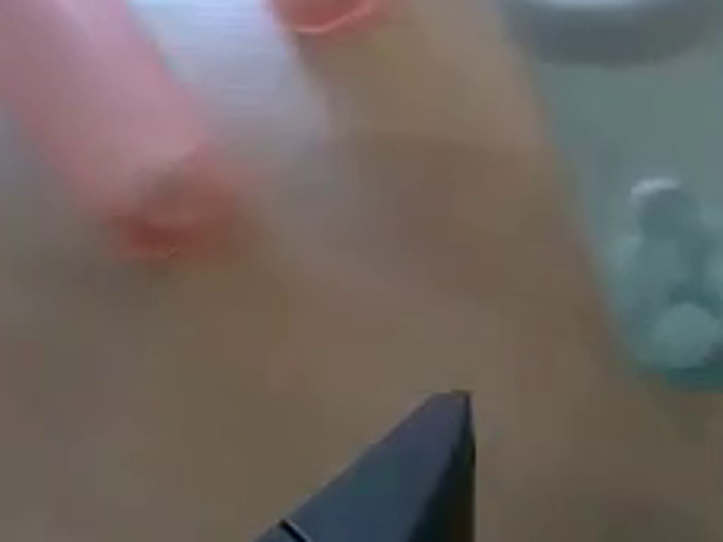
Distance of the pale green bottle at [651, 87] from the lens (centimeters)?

Around 8.9 centimeters.

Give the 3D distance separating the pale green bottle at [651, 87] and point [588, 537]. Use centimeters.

I'd say 5.7 centimeters.

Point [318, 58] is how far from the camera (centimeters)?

19.5 centimeters.

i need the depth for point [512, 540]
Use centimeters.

About 12.3 centimeters.

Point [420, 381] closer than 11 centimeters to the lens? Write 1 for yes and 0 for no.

0

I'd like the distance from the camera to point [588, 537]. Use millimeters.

It's 119 millimeters away.

